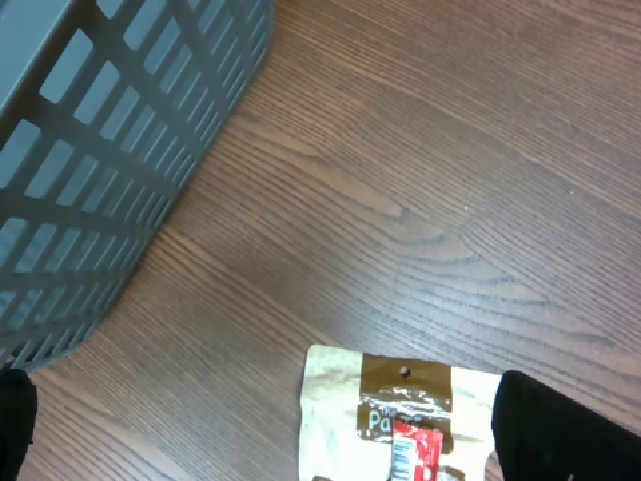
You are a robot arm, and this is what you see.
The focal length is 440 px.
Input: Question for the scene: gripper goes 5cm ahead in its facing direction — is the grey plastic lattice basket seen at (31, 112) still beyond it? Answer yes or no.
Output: Yes.
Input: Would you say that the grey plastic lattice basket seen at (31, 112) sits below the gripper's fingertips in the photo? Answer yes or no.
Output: No.
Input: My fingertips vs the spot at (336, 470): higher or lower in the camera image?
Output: Higher.
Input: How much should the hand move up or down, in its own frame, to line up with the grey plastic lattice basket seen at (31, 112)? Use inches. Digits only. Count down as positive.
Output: -1.9
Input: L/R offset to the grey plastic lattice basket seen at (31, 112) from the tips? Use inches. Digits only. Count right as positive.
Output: -2.9
